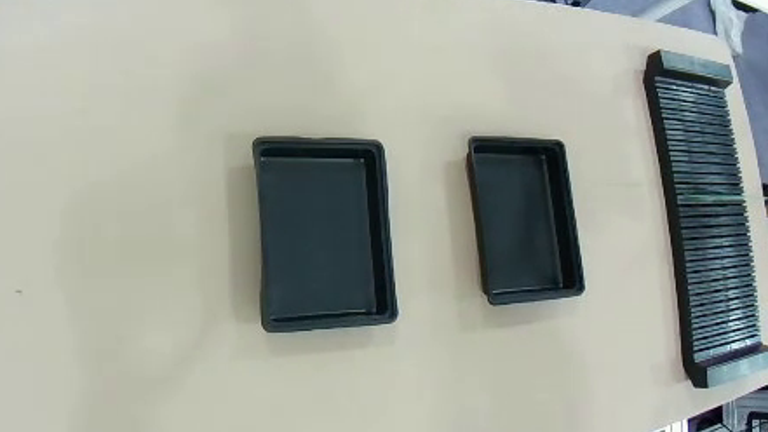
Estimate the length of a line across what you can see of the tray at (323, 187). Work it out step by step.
True span: about 13.0 cm
Edges: (262, 235), (389, 229)
Apparent span = sqrt((389 - 262)^2 + (235 - 229)^2) = 127 px
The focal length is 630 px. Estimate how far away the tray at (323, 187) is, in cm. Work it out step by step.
Distance = focal length * true span / apparent span = 630 * 13.0 / 127 = 64.5 cm
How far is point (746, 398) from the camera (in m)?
1.746
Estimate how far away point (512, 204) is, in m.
0.721
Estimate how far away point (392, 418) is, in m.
0.653
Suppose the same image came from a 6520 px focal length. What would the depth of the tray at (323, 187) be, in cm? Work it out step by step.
Distance = focal length * true span / apparent span = 6520 * 13.0 / 127 = 667.4 cm
